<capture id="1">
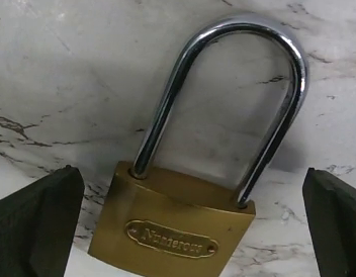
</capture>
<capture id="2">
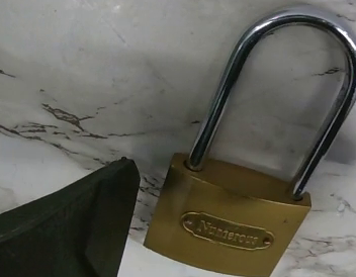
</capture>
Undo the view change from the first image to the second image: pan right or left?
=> Right
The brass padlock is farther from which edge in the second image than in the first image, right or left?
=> Left
